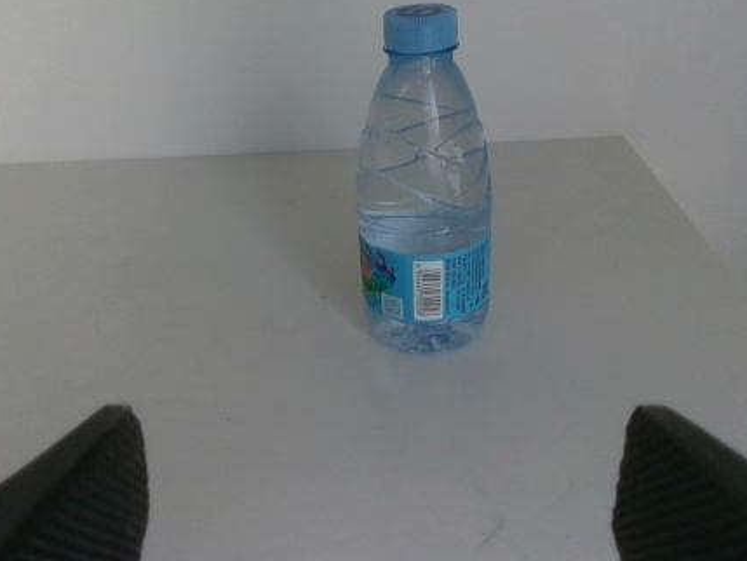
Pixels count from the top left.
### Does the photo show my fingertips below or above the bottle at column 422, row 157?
below

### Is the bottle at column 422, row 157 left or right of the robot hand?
right

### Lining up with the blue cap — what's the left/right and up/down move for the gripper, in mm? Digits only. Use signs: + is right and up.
(23, 45)

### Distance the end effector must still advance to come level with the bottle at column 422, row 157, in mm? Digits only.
241

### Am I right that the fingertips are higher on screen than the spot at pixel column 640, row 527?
yes

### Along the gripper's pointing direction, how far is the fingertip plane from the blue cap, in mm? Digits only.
232

